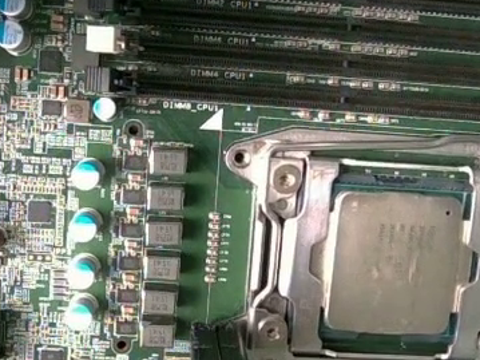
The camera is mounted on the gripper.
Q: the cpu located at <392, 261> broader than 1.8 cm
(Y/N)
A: Y.
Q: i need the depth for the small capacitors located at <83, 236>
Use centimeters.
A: 15.6 cm, roughly.
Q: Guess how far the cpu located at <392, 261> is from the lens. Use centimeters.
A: I'd say 15.9 cm.
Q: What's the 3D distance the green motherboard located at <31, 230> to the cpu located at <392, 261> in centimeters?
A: I get 11.0 cm.
